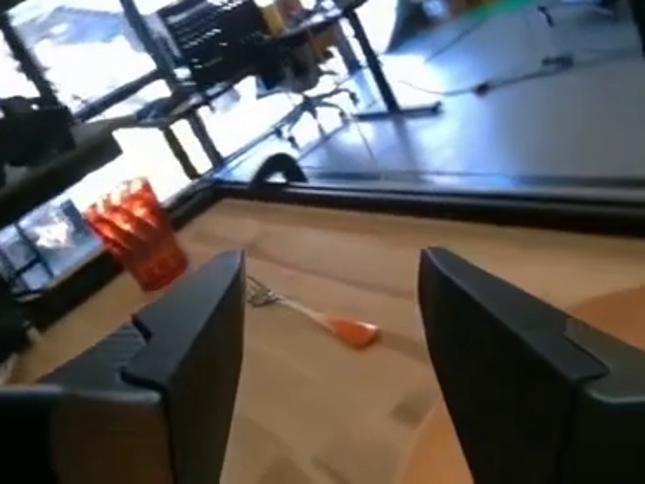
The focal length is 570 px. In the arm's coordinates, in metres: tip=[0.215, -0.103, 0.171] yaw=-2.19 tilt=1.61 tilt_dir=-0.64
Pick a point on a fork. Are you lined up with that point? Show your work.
Fork: at (357, 334)
Going straight down, the gripper lands: below the picture
Gap right in the picture ~ -0.044 m
Gap up in the picture ~ 0.257 m
Picture right, in the arm's axes = (cos(yaw), sin(yaw)) = (cos(-2.19), sin(-2.19)) = (-0.580, -0.814)
Picture up, in the arm's axes = (-sin(yaw), cos(yaw)) = (0.814, -0.580)
Move = gap right * picture right + gap up * picture up = -0.044 * (-0.580, -0.814) + 0.257 * (0.814, -0.580) = (0.235, -0.113) m
Target = tip + move = (0.215, -0.103) + (0.235, -0.113) = (0.450, -0.216) m
Length of the move = sqrt(0.235**2 + (-0.113)**2) = 0.261 m
Lined up (within 0.02 m)? 0.261 >= 0.02, so no
